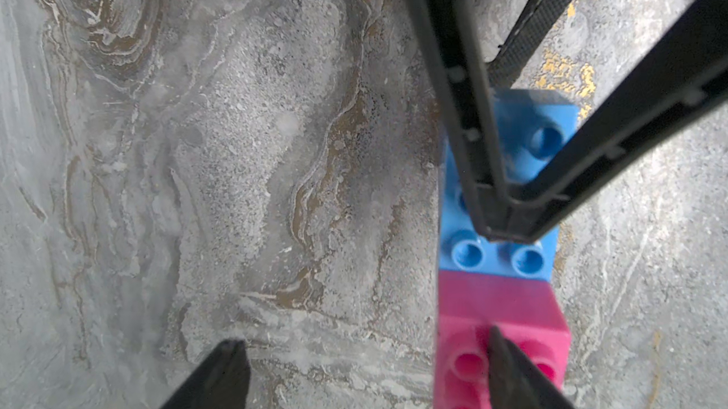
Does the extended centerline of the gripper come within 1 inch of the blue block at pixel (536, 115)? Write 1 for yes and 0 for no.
0
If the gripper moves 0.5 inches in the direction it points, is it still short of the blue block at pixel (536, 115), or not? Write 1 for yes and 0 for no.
1
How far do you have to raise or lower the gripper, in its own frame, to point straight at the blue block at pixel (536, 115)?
2.0 inches up
